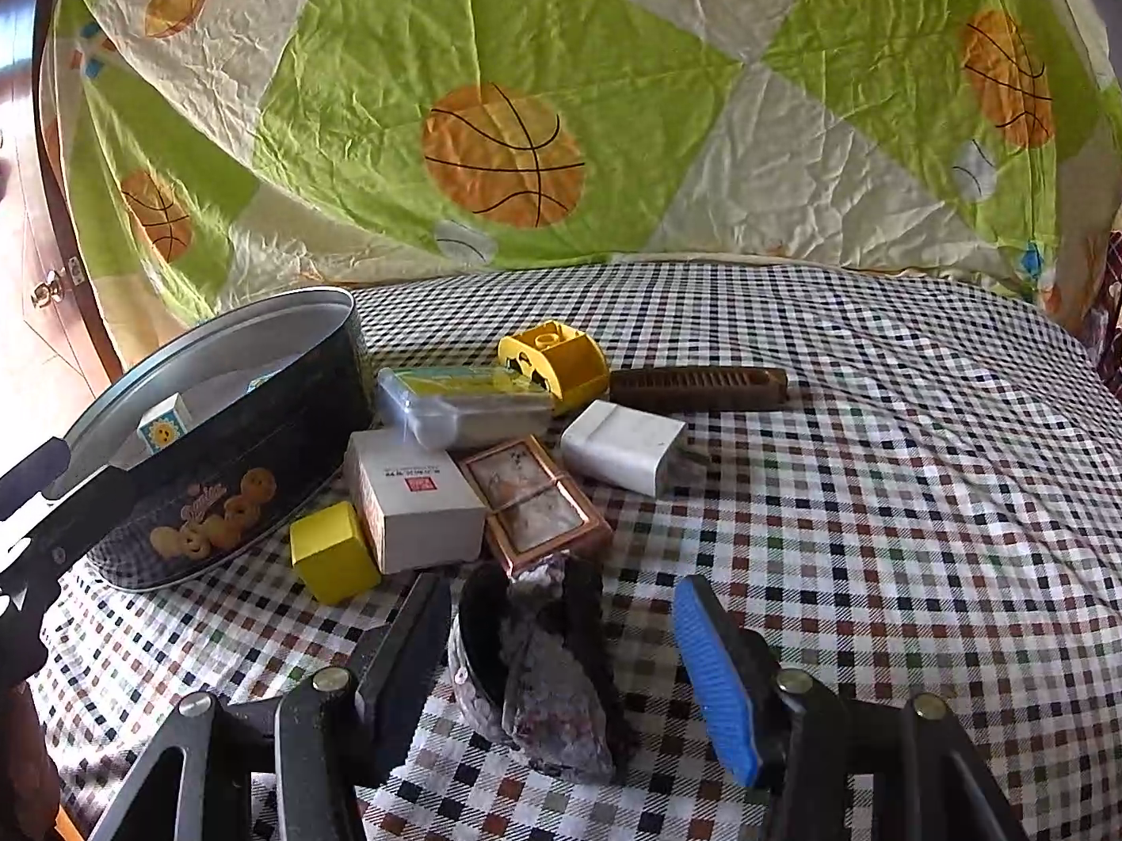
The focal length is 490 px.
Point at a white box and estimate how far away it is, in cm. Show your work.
Position in the image: (613, 443)
Edge pixels: (568, 427), (673, 461)
Size in the image = sqrt((673 - 568)**2 + (461 - 427)**2) = 110 px
True size ~ 5.0 cm
Distance = focal length * true size / size in the image = 490 * 5.0 / 110 = 22.3 cm
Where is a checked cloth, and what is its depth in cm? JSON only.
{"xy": [952, 515], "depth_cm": 16.9}
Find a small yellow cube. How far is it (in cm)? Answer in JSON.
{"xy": [331, 557], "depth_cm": 16.9}
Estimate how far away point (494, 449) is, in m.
0.221
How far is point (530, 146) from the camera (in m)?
0.387
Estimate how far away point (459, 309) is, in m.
0.428
